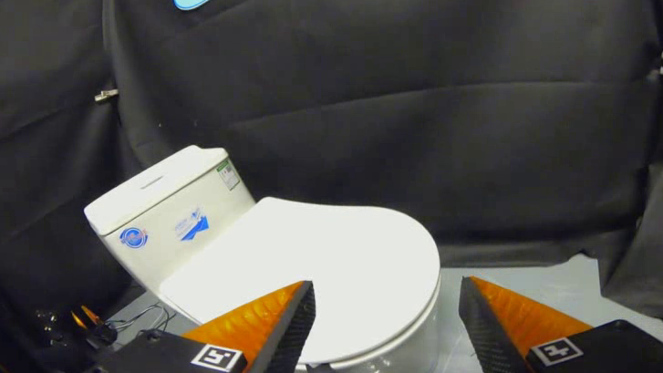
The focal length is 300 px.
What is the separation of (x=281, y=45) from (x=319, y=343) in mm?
745

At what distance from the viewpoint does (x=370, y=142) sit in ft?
2.448

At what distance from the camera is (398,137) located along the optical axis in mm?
704

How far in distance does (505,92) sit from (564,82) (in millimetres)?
146

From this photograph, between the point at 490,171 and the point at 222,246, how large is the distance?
2.069ft

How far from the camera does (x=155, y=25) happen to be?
2.743ft

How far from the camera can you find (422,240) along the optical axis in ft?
1.253

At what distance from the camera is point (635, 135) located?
423mm

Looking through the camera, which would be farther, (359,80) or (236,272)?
(359,80)

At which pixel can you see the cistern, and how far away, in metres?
[165, 219], 0.534 metres

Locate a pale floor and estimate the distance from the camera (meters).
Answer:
(553, 287), 0.522 meters

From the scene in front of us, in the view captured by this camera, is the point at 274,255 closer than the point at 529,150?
Yes

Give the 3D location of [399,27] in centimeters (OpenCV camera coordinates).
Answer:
(13.6, -39.7, 55.5)

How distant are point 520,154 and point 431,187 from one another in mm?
248

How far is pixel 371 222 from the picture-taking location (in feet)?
1.516

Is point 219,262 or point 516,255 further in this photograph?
point 516,255

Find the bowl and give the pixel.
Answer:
(393, 367)

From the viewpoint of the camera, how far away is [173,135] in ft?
3.579

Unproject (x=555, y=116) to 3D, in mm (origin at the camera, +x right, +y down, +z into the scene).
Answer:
(489, -172, 506)

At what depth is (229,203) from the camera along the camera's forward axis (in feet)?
2.205
